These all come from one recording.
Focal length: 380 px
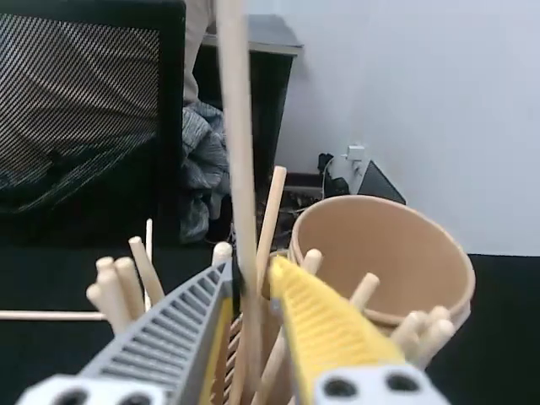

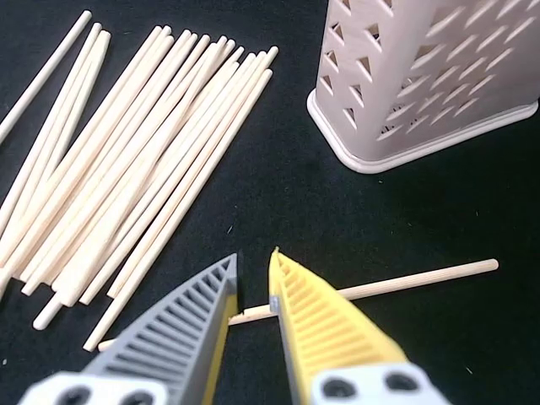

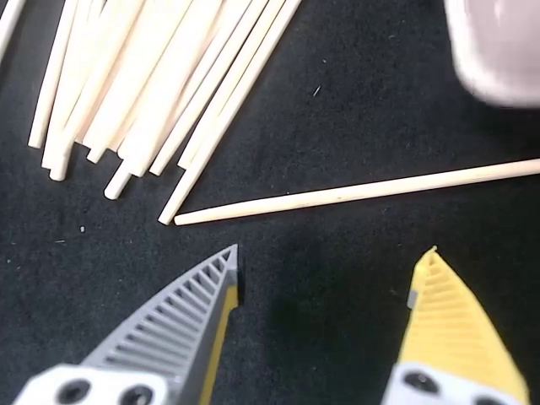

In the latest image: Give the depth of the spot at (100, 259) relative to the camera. 16.2 centimeters.
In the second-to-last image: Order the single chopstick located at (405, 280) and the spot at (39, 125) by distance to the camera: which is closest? The single chopstick located at (405, 280).
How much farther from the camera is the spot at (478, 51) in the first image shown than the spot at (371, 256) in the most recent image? 73.1 centimeters.
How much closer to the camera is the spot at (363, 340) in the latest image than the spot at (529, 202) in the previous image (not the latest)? 6.4 centimeters.
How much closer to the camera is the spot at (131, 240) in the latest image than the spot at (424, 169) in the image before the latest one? 5.9 centimeters.
